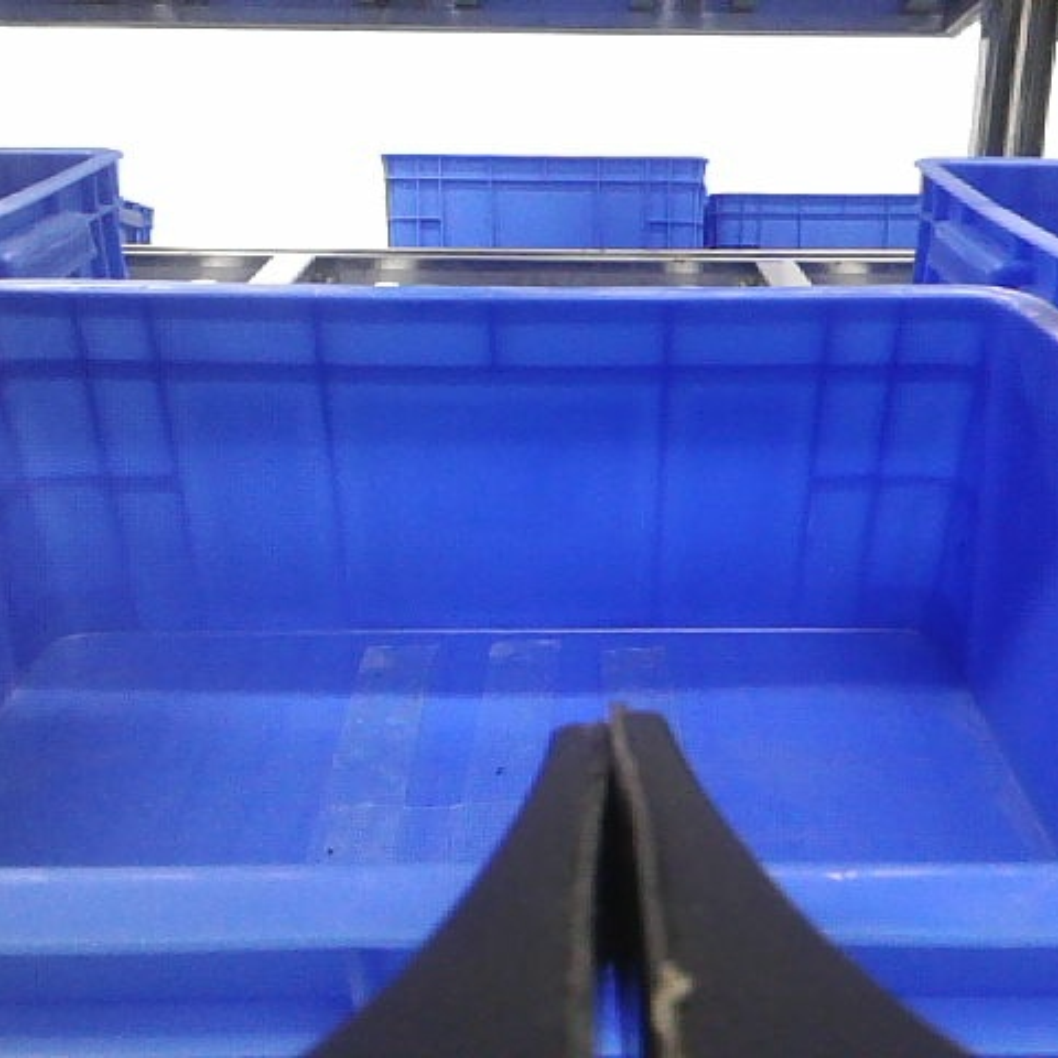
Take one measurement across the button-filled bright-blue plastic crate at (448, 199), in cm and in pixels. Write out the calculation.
Real size ~ 41.1 cm
Edge pixels: (388, 200), (703, 203)
Apparent size = sqrt((703 - 388)**2 + (203 - 200)**2) = 315 px
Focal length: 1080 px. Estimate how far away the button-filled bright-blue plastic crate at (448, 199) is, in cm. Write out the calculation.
Distance = focal length * real size / apparent size = 1080 * 41.1 / 315 = 140.9 cm
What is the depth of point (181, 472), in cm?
45.3
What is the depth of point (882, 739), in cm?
43.2
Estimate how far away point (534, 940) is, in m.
0.074
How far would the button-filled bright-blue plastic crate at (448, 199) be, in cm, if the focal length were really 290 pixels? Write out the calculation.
Distance = focal length * real size / apparent size = 290 * 41.1 / 315 = 37.8 cm
